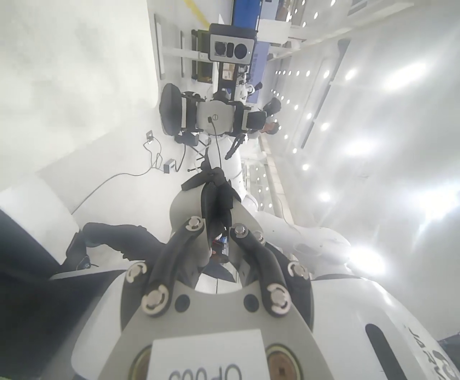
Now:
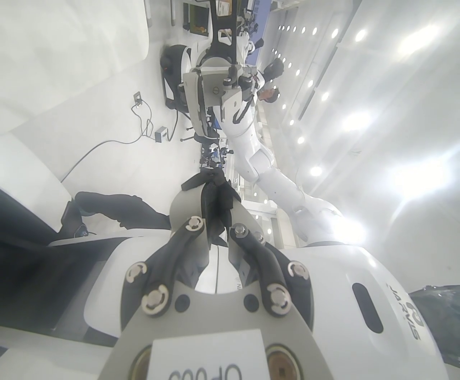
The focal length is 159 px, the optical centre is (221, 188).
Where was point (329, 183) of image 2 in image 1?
[340, 209]
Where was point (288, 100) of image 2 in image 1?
[289, 131]
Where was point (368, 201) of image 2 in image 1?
[386, 227]
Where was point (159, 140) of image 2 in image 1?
[167, 171]
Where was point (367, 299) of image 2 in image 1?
[384, 345]
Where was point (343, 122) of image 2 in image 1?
[346, 149]
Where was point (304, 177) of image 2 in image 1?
[313, 203]
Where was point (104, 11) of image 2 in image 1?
[120, 77]
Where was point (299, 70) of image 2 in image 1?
[297, 105]
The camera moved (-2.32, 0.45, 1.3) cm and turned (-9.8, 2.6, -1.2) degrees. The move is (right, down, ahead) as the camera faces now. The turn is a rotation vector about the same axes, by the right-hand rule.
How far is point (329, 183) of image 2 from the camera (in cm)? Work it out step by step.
Same point in image 1: (340, 209)
Lens distortion: small
With the camera's turn undone = (340, 209) rotated by (9.8, -2.6, 1.2) degrees = (328, 184)
Parallax in x = 328 - 329 = -1 px, too small to triangulate
Depth ~ 459.7 cm
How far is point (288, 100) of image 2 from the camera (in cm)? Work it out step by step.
Same point in image 1: (289, 131)
Lens distortion: small
With the camera's turn undone = (289, 131) rotated by (9.8, -2.6, 1.2) degrees = (287, 101)
Parallax in x = 287 - 288 = -1 px, too small to triangulate
Depth ~ 623.1 cm
